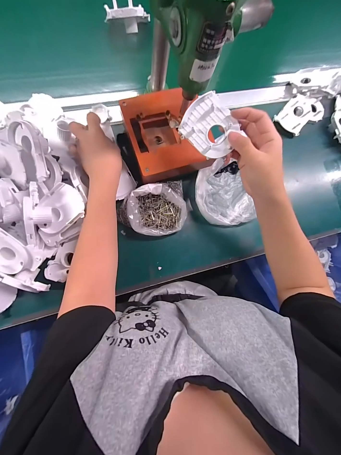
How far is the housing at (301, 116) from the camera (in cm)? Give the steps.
Edge pixels: (316, 99), (285, 131)
Actual span ≈ 10.8 cm
Span in pixels = √((316 - 285)² + (131 - 99)²) = 45 px
Focal length ≈ 190 px
Distance from the camera = focal length · actual span / span in pixels = 190 · 10.8 / 45 = 45.6 cm
